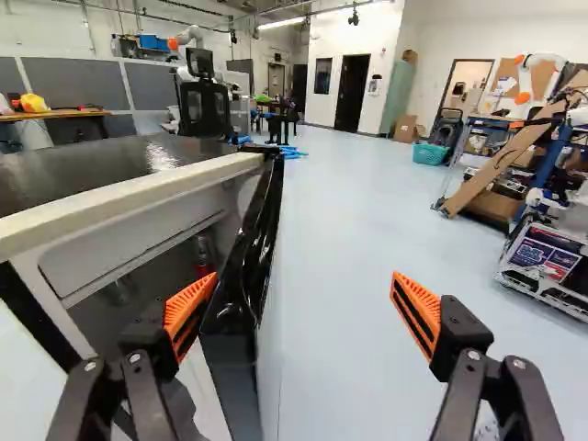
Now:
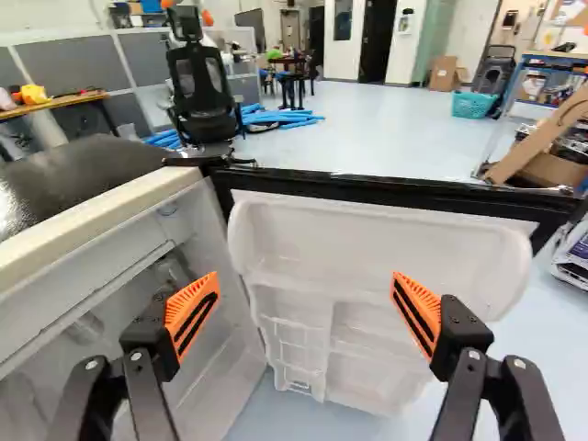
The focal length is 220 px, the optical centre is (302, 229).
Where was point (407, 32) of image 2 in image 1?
[376, 93]
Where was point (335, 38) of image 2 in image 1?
[315, 91]
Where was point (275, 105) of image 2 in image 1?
[262, 140]
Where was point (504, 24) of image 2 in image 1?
[454, 92]
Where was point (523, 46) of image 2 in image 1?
[468, 110]
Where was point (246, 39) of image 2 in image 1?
[244, 83]
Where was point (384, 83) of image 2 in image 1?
[356, 131]
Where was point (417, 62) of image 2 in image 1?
[384, 117]
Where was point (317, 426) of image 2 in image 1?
[316, 401]
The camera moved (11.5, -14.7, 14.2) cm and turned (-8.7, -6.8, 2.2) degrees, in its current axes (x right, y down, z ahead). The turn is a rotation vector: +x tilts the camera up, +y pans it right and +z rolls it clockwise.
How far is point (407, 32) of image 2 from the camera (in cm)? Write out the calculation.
Same point in image 1: (376, 93)
Lens distortion: small
Corrected for the turn = (376, 93) rotated by (8.7, 6.8, -2.2) degrees = (411, 29)
Parallax in x = 411 − 407 = 4 px, too small to triangulate
Estimated depth ≈ 527.7 cm
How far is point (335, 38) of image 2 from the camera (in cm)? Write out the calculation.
Same point in image 1: (315, 91)
Lens distortion: small
Corrected for the turn = (315, 91) rotated by (8.7, 6.8, -2.2) degrees = (338, 36)
Parallax in x = 338 − 335 = 3 px, too small to triangulate
Estimated depth ≈ 666.6 cm
